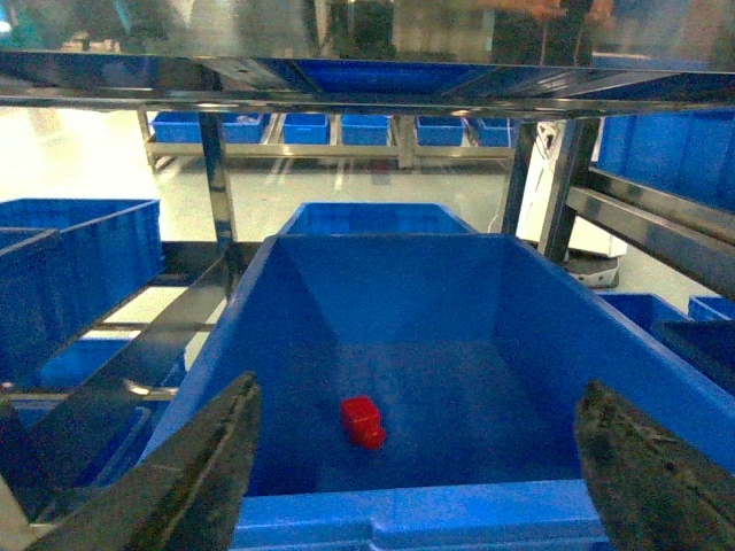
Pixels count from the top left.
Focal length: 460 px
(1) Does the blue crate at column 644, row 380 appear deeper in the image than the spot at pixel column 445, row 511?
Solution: yes
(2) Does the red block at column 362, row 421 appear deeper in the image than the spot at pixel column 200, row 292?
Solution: no
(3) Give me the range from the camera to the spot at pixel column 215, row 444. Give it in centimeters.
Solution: 7.7 cm
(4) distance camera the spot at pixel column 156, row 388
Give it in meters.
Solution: 0.689 m
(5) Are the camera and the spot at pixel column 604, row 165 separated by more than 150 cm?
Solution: no
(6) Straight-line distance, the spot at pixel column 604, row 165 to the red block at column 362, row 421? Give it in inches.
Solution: 32.8 in
